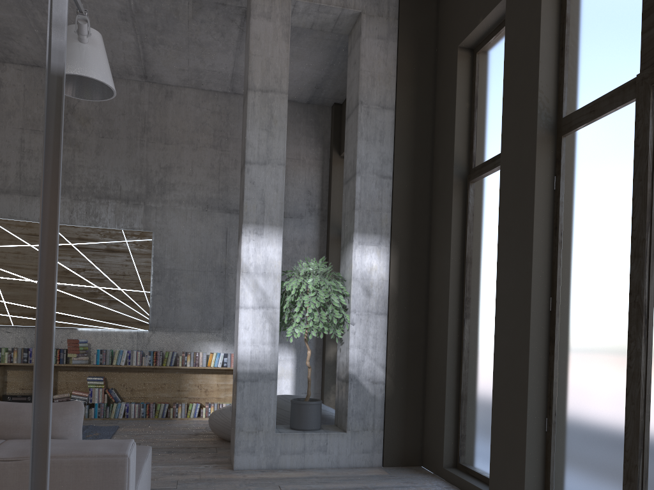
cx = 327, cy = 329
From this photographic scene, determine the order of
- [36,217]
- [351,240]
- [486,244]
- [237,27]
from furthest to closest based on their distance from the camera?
1. [36,217]
2. [237,27]
3. [351,240]
4. [486,244]

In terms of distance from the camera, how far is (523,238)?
4.31m

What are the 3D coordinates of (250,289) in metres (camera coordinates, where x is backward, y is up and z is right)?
(-5.56, 0.39, -0.76)

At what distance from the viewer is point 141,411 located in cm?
829

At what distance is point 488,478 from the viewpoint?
195 inches

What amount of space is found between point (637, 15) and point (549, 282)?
1.79m

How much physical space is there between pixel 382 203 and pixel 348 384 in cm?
193

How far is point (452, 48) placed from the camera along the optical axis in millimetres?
5643

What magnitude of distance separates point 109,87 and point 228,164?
5074mm

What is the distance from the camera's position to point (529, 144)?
4273 mm

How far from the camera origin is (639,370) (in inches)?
131

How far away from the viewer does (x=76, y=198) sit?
8.33 m

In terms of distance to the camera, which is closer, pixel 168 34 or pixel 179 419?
pixel 168 34

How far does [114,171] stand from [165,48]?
1.97 metres

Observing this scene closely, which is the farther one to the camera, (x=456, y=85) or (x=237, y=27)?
(x=237, y=27)

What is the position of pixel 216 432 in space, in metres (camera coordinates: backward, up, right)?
(-6.82, -1.25, -1.34)

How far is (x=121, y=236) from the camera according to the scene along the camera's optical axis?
27.7ft

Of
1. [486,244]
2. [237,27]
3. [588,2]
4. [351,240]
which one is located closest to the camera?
[588,2]

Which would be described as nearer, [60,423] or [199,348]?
[60,423]

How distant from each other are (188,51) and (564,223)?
5813mm

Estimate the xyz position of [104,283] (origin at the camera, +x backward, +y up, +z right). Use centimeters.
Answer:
(-840, 69, -334)

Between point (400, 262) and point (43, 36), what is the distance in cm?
564

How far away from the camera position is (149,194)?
8.58 metres
